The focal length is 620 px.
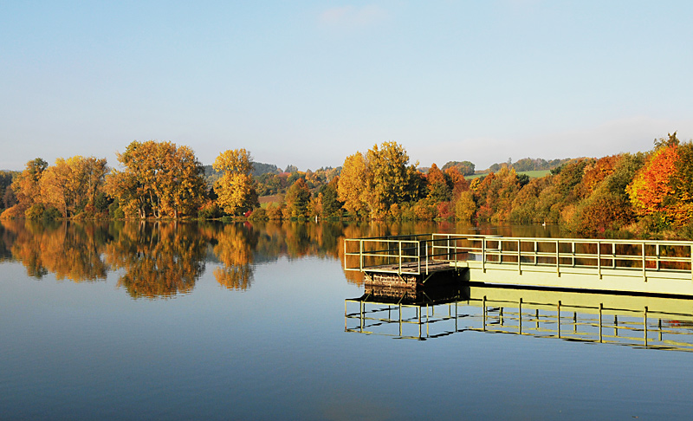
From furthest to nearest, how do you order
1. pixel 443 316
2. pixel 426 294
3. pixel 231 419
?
1. pixel 426 294
2. pixel 443 316
3. pixel 231 419

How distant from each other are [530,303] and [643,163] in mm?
44616

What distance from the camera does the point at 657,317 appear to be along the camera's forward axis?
718 inches

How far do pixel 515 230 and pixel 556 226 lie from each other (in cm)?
1196

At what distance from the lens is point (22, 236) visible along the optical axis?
68000mm

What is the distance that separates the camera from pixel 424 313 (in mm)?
19734

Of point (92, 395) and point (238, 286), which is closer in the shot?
point (92, 395)

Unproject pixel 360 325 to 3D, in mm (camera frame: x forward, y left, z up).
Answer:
(17906, -416, -3342)

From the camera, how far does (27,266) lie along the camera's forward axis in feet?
119

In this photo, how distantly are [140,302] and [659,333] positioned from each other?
17.0 metres

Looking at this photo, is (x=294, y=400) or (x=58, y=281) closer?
(x=294, y=400)

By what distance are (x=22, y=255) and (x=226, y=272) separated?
19.9m

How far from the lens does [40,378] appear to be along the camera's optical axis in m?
12.6

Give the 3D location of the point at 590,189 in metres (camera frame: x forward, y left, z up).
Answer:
(77.38, -30.68, 2.67)

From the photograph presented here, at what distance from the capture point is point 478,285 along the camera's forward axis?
83.6 ft

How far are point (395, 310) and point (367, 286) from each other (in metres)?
3.95

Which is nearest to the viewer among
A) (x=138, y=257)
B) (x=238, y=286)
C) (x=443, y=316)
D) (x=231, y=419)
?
(x=231, y=419)

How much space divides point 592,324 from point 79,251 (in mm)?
40124

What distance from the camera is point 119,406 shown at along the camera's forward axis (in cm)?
1091

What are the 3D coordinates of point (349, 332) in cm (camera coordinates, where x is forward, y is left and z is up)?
(1697, -8, -336)

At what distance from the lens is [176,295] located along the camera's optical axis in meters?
24.3

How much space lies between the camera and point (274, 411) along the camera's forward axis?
10.6 m
